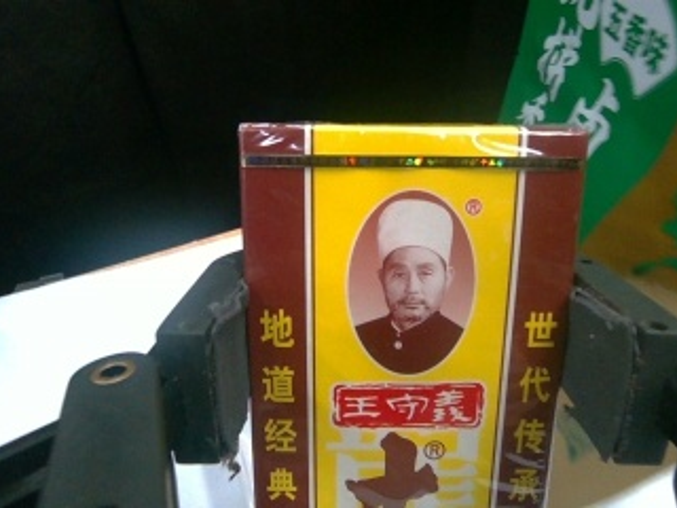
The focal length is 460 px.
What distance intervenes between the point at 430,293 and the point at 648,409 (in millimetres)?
38

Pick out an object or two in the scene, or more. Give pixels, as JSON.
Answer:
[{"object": "pouch", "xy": [673, 128]}]

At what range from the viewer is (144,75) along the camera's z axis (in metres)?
1.03

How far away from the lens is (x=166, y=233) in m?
1.24

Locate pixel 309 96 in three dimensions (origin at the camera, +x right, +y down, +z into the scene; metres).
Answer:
(-0.072, -0.409, 1.197)

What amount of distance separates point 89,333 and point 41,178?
2.780 feet

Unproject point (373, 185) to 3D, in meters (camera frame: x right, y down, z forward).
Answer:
(0.006, -0.012, 0.080)

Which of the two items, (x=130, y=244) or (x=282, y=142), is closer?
(x=282, y=142)

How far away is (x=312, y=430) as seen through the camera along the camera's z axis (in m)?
0.09

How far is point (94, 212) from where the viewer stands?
3.650 feet

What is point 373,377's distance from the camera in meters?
0.09

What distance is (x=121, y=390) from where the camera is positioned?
63 millimetres

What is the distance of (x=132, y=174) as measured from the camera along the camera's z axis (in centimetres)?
111.0

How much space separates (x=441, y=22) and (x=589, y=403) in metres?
1.33

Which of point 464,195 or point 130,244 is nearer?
point 464,195

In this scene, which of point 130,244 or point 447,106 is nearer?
point 130,244

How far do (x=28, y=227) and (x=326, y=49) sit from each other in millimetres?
813

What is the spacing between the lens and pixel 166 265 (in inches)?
15.66
